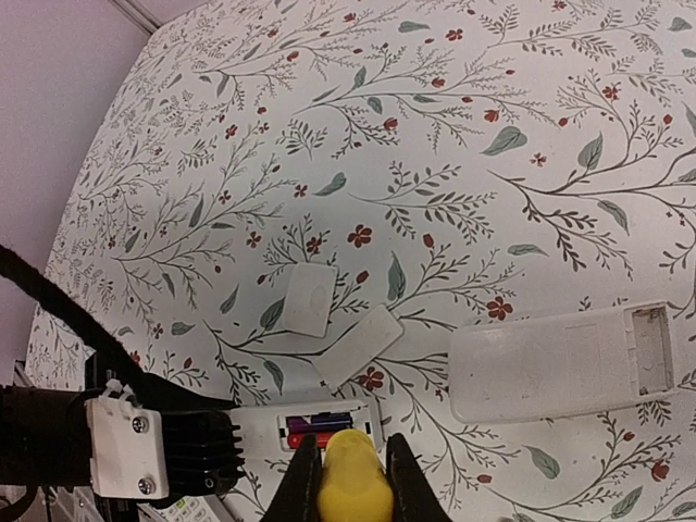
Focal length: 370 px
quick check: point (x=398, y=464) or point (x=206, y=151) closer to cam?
point (x=398, y=464)
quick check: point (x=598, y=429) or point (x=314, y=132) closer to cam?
point (x=598, y=429)
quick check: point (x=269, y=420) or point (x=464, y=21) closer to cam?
point (x=269, y=420)
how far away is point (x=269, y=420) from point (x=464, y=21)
35.8 centimeters
